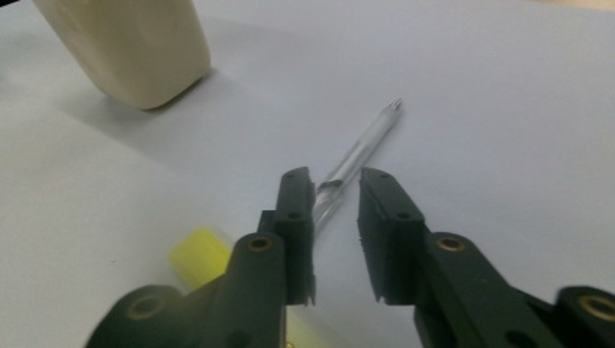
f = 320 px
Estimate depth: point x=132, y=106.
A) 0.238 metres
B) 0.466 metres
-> A
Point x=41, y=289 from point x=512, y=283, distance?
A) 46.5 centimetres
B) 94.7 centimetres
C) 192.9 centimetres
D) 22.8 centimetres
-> D
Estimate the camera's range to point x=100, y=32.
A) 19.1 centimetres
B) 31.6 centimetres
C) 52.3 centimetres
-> A
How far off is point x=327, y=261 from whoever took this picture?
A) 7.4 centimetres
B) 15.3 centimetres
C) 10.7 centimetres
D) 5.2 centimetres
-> B
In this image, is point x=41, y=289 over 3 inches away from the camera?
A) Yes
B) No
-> A
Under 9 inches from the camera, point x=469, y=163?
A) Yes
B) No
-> A
